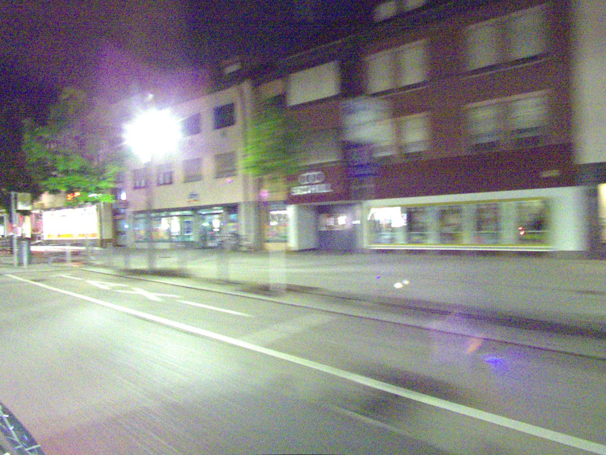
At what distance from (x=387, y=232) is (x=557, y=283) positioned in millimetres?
8277

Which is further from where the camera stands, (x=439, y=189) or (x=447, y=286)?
(x=439, y=189)

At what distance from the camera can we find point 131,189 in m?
27.0

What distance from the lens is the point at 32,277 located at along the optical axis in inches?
494

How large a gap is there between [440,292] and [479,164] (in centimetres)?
797

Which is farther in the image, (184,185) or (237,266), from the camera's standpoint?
(184,185)

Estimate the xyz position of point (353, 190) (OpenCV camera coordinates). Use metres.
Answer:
(2.19, -1.57, 16.50)

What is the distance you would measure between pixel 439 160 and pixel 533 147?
318cm

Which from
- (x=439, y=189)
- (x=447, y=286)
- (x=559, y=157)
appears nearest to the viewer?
(x=447, y=286)

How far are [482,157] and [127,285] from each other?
1269 centimetres

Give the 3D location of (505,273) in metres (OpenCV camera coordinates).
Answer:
(5.58, 1.24, 10.44)

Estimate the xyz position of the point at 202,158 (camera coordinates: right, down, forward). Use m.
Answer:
(-6.08, -4.04, 22.74)

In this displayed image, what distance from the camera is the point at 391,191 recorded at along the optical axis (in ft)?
52.8

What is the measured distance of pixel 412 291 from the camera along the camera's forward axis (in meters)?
8.33

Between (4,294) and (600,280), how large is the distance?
14.4 meters

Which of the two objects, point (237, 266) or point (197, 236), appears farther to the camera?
point (197, 236)

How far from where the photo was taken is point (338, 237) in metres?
19.9

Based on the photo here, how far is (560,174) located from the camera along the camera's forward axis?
42.1ft

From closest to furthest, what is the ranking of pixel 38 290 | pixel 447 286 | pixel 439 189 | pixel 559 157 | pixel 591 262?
1. pixel 447 286
2. pixel 38 290
3. pixel 591 262
4. pixel 559 157
5. pixel 439 189

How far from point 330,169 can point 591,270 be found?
32.2ft

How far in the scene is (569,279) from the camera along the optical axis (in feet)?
30.7

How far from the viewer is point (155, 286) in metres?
9.65

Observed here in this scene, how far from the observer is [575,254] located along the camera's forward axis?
1263cm
